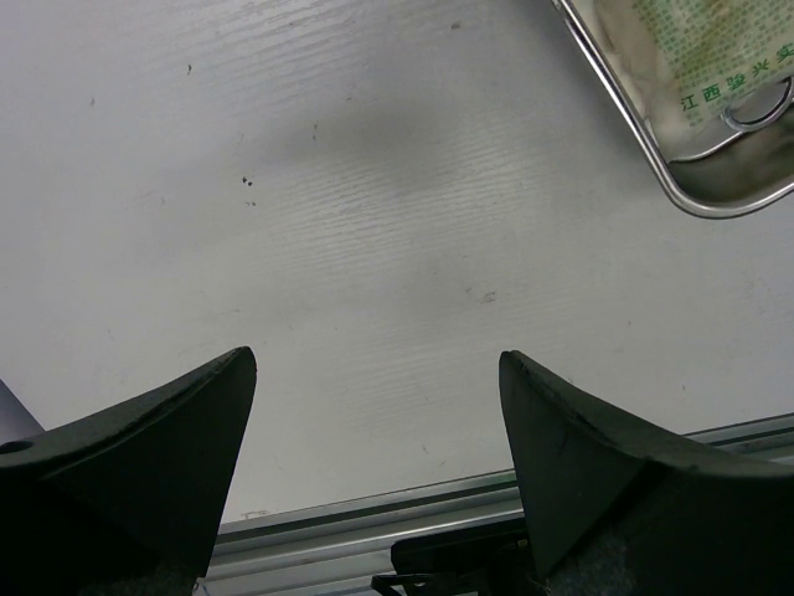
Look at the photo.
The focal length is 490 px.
Would the tray near column 695, row 186 be cut away before the middle if you cropped the photo bit by bit from its right side? Answer: yes
Sorting the image centre and the green packet near column 707, row 51 by x ascending, which comes first, the centre or the object? Answer: the centre
If a tool sits on the left side of the green packet near column 707, row 51 in the camera's view and pushes it sideways, will the green packet near column 707, row 51 move away from the gripper? Answer: yes
For a person standing where the camera is and facing the same way, which hand, left or right, is farther from the tray near column 695, row 186? Answer: left
